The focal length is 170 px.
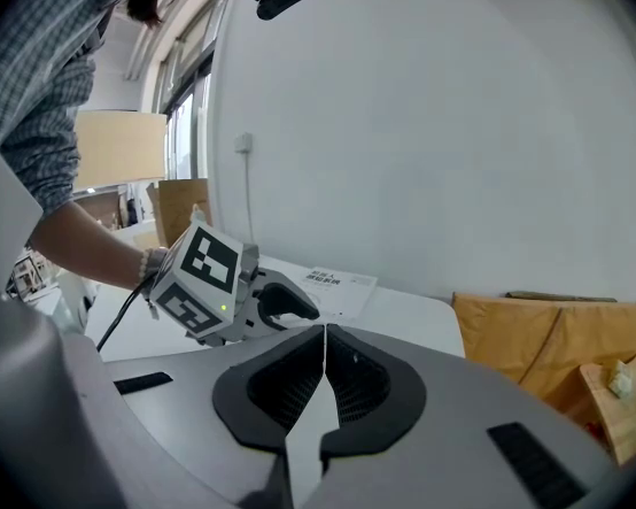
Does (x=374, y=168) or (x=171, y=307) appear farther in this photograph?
(x=374, y=168)

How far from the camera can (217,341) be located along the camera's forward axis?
6.41 inches

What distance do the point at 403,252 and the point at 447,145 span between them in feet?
1.10

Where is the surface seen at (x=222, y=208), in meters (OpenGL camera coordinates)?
(-0.577, 0.268, -0.944)

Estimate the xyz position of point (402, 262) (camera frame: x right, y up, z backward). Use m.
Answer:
(0.264, -0.028, -0.512)

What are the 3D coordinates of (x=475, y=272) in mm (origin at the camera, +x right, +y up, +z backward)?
(463, -62, -404)

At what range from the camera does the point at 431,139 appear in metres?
0.37

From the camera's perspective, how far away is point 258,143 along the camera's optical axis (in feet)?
2.19

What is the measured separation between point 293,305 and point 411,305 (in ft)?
0.82

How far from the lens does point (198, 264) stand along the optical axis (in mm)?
127

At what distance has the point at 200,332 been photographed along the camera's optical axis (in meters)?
0.14

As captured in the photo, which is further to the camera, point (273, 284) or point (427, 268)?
point (427, 268)

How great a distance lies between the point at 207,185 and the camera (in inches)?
39.96

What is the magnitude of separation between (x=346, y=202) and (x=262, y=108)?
58.6cm

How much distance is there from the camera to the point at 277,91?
53.9cm

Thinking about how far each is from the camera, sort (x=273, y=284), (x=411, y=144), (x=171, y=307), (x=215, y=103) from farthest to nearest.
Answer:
(x=215, y=103) > (x=411, y=144) > (x=273, y=284) > (x=171, y=307)

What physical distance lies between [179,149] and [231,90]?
1.85 meters

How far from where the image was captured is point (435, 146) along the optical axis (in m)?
0.37

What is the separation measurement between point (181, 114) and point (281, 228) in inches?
102.66

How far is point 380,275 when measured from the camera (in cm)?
55.8

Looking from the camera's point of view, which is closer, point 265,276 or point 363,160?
point 265,276

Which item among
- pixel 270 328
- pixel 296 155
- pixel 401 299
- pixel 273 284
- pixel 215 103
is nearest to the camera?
pixel 270 328

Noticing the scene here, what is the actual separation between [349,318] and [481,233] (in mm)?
439
